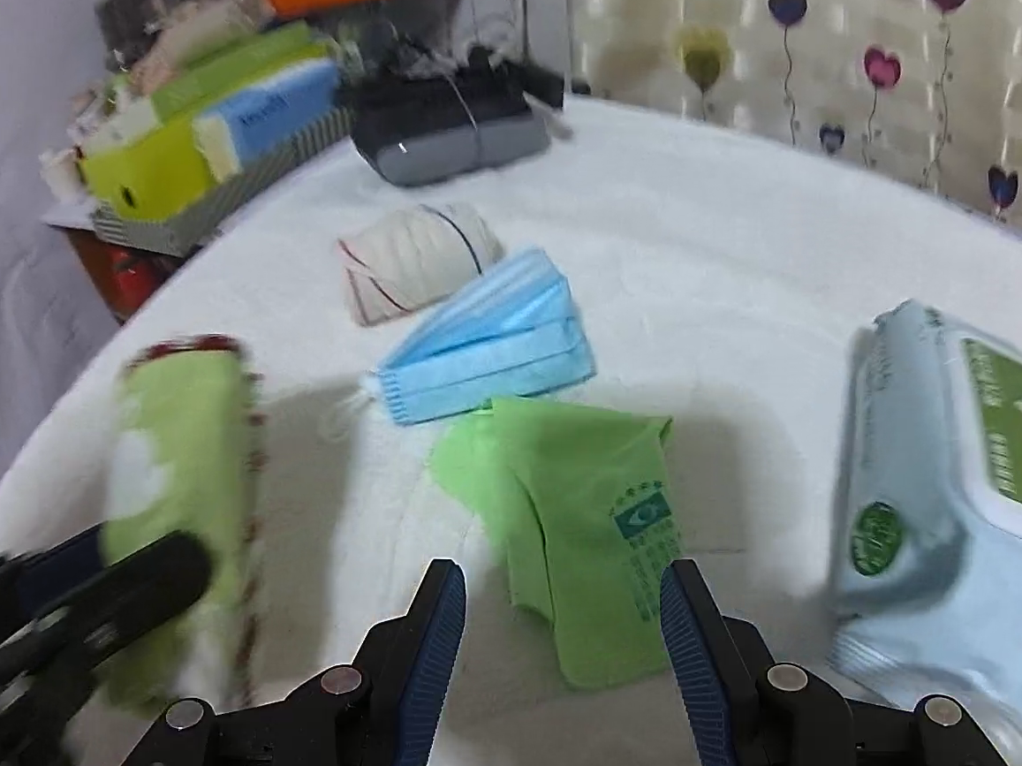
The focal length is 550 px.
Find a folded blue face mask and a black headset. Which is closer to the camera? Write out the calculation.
Folded blue face mask: pixel (491, 354), depth ≈ 20.7 cm
Black headset: pixel (442, 129), depth ≈ 32.3 cm
Comparison: 20.7 < 32.3
Answer: folded blue face mask
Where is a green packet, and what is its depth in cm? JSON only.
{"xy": [588, 518], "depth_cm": 18.0}
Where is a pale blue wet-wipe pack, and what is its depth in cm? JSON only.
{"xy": [977, 491], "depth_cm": 11.1}
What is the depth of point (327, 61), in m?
0.403
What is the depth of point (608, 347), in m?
0.243
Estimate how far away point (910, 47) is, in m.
0.374
